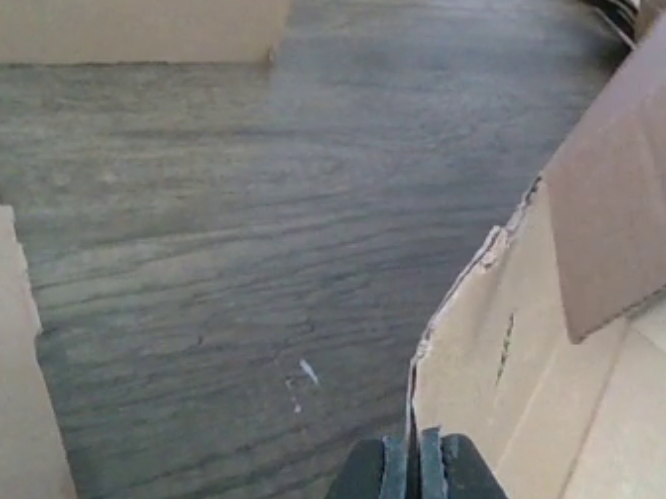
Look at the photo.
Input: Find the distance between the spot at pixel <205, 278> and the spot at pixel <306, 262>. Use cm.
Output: Roughly 4.5 centimeters in a straight line.
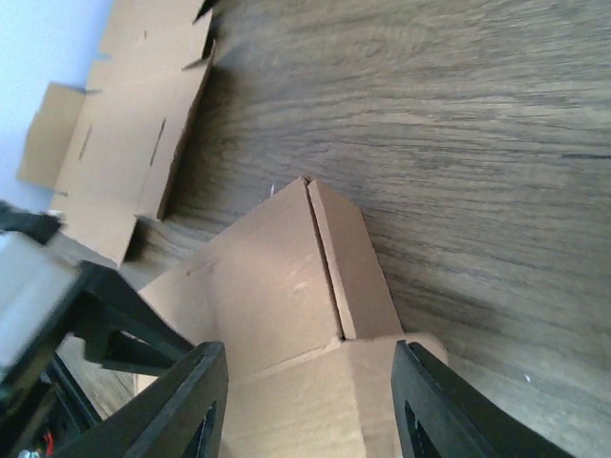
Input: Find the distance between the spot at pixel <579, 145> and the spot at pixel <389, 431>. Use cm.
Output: Roughly 15.0 centimeters in a straight line.
